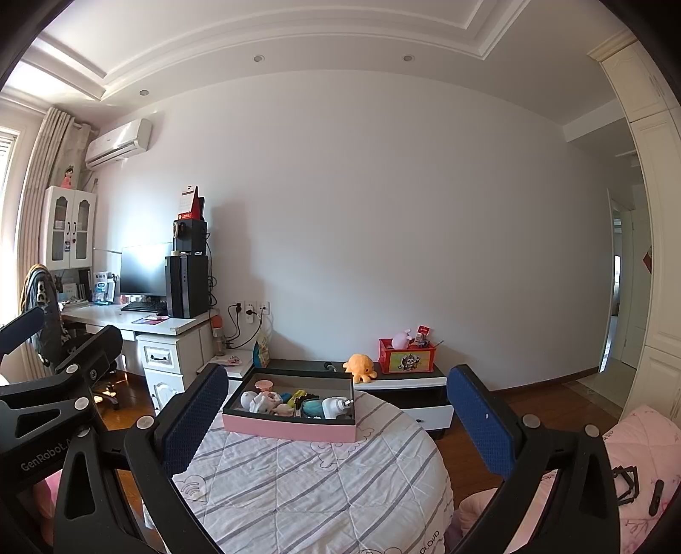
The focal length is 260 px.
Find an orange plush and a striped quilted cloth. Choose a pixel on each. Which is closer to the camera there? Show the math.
Orange plush: at (360, 367), depth ≈ 144.2 cm
Striped quilted cloth: at (307, 490), depth ≈ 33.8 cm
Comparison: 33.8 < 144.2
Answer: striped quilted cloth
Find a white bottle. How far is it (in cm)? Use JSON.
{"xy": [336, 407], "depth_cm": 52.2}
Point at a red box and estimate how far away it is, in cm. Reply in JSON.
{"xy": [407, 360], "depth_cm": 152.6}
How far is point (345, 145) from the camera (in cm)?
161.8
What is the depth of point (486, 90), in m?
1.47
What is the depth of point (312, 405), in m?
0.57
